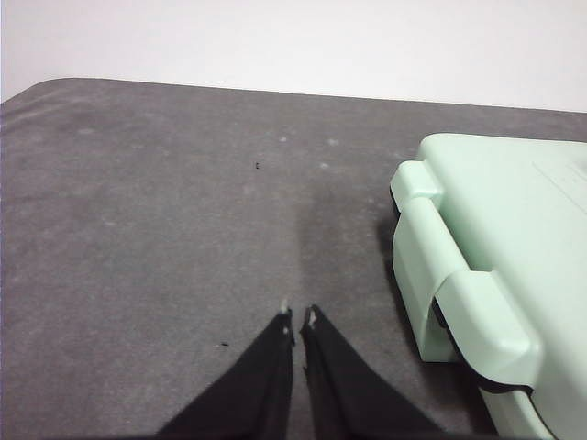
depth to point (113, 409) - 0.215 m.
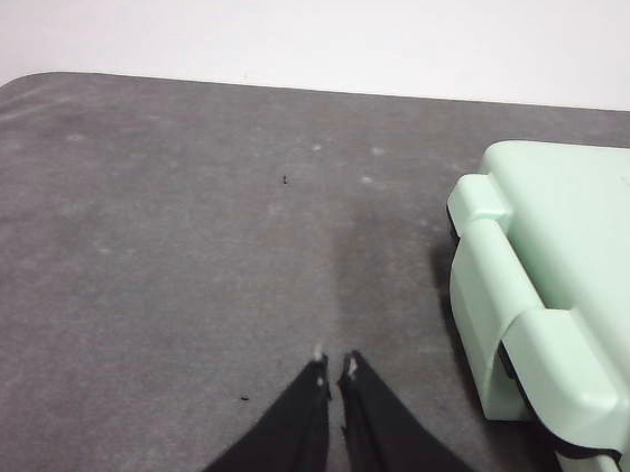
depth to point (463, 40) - 0.659 m.
